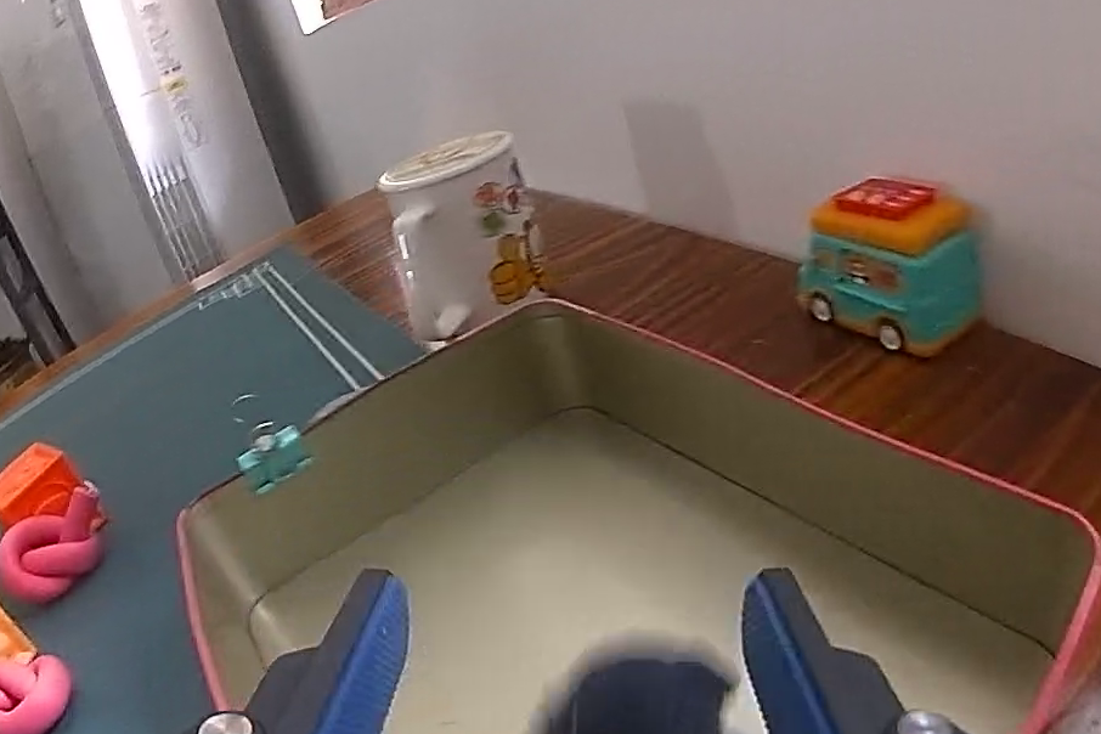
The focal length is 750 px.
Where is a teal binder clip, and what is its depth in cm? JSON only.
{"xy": [275, 461], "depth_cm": 26.4}
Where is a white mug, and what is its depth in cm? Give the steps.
Position in the image: (459, 243)
Edge pixels: (396, 257), (536, 222)
Apparent size = √((536 − 396)² + (257 − 222)²) = 144 px
Physical size ≈ 8.5 cm
Depth = focal length × physical size ÷ apparent size = 750 × 8.5 ÷ 144 = 44.3 cm
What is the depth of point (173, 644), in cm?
27.8
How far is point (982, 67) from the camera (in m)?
0.250
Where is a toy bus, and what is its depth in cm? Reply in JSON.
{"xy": [893, 269], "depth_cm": 29.8}
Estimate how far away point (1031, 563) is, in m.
0.160
